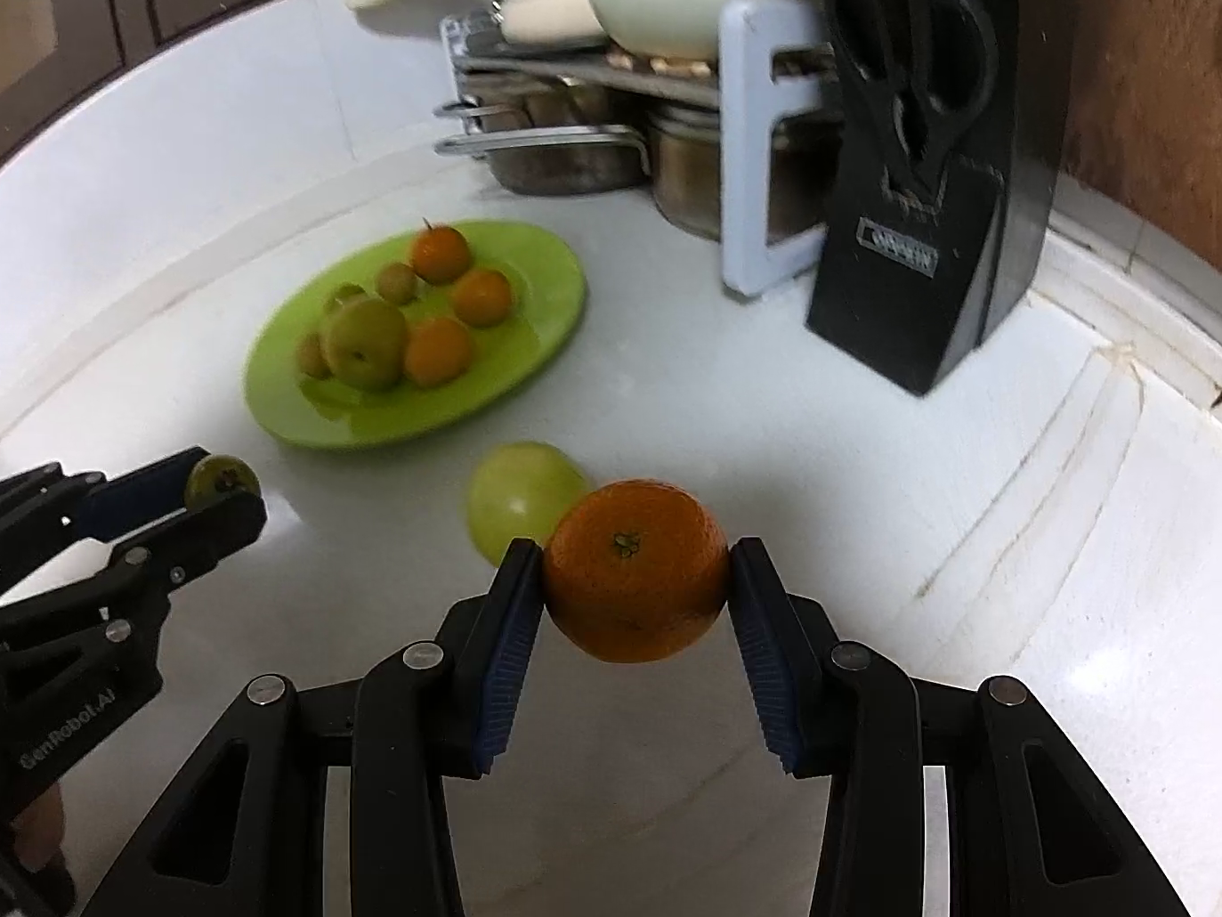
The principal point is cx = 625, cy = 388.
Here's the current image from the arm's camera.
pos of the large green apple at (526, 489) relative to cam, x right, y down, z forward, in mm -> [-36, 28, 180]
